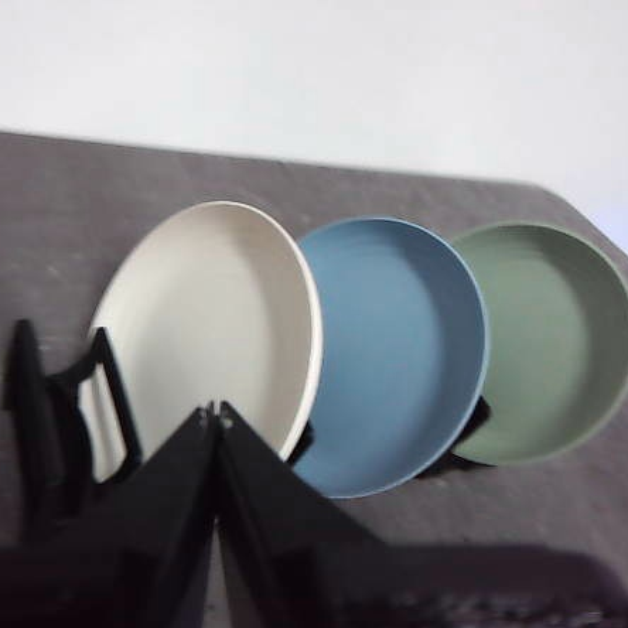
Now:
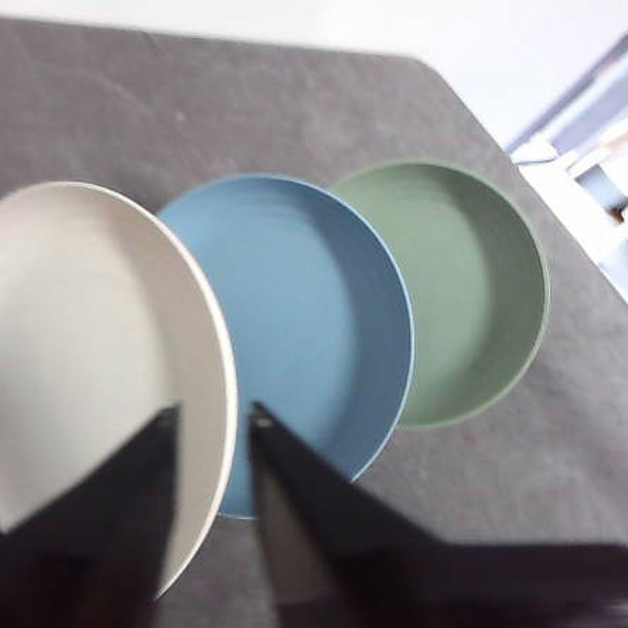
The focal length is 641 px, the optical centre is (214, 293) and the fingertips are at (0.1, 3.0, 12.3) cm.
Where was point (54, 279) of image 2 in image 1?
[194, 284]
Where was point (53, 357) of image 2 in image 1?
[189, 343]
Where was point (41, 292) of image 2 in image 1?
[184, 295]
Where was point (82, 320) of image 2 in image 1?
[213, 312]
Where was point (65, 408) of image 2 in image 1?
[196, 381]
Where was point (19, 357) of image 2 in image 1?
[164, 347]
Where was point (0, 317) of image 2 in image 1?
[153, 318]
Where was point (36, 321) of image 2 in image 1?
[179, 318]
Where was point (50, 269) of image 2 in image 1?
[192, 277]
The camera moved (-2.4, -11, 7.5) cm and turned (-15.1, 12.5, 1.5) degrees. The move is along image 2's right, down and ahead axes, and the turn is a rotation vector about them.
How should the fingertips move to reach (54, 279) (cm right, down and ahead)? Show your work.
In image 1: (194, 284)
Lens distortion: small
Corrected for the turn = (194, 284) rotated by (15.1, -12.5, -1.5) degrees = (44, 109)
Shift in y = 109 - 279 = -170 px
Pixels from centre = 109 - 293 = -184 px
Depth = (focal length * move down - pixels from centre * move ahead) / shift = (641 * (-11) - (-184) * 7.5) / (-170) = (-7051 - (-1380)) / (-170) = -5671 / (-170) = 33.4 cm
Right of the camera = (x - centre x) * depth / focal length = (54 - 214) * 33.4 / 641 = -8.3 cm
Down from the camera = (y - centre y) * depth / focal length = (279 - 293) * 33.4 / 641 = -0.7 cm
From the fingertips = (right, down, depth) - fingertips = (-8.3, -0.7, 33.4) - (0.1, 3.0, 12.3) = (-8.4, -3.7, 21.1) cm
Would the fingertips close on that exact spot? no
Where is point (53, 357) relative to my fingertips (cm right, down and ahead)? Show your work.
In image 1: (189, 343)
Lens distortion: small
Corrected for the turn = (189, 343) rotated by (15.1, -12.5, -1.5) degrees = (42, 173)
Shift in y = 173 - 357 = -184 px
Pixels from centre = 173 - 293 = -120 px
Depth = (focal length * move down - pixels from centre * move ahead) / shift = (641 * (-11) - (-120) * 7.5) / (-184) = (-7051 - (-900)) / (-184) = -6151 / (-184) = 33.4 cm
Right of the camera = (x - centre x) * depth / focal length = (53 - 214) * 33.4 / 641 = -8.4 cm
Down from the camera = (y - centre y) * depth / focal length = (357 - 293) * 33.4 / 641 = 3.3 cm
From the fingertips = (right, down, depth) - fingertips = (-8.4, 3.3, 33.4) - (0.1, 3.0, 12.3) = (-8.5, 0.3, 21.1) cm
Would the fingertips close on that exact spot? no
